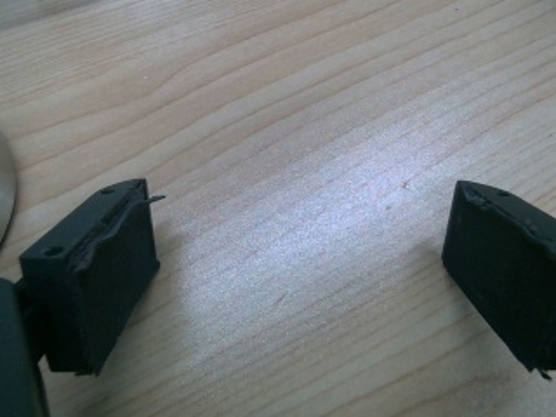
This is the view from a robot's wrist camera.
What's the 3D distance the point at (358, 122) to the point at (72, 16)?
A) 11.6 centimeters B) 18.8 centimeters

A

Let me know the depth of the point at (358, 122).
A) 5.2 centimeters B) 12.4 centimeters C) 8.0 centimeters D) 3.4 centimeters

B

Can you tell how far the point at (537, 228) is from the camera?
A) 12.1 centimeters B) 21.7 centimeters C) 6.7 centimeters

C

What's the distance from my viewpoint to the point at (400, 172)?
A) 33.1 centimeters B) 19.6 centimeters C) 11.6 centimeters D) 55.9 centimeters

C

